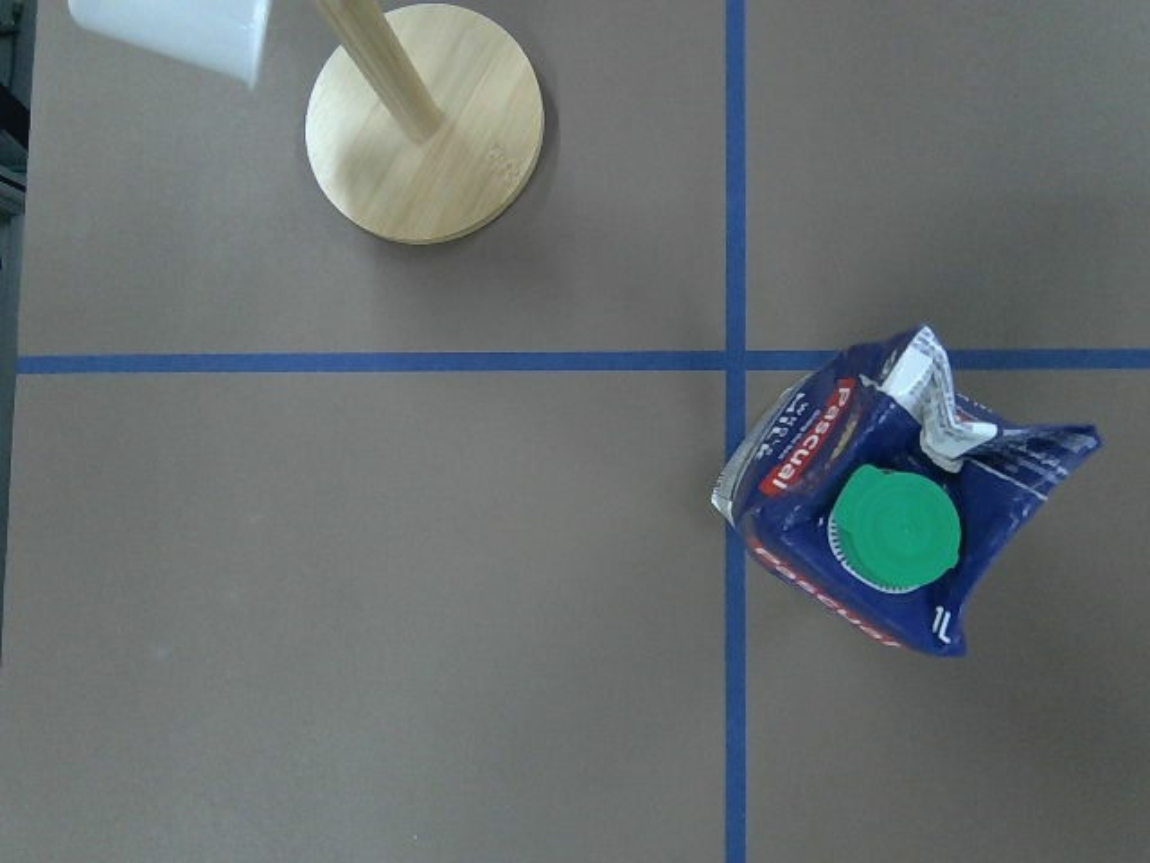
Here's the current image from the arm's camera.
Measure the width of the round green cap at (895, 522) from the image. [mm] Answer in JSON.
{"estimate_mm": 34}

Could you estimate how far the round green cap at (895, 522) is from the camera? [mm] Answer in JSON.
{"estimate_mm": 221}

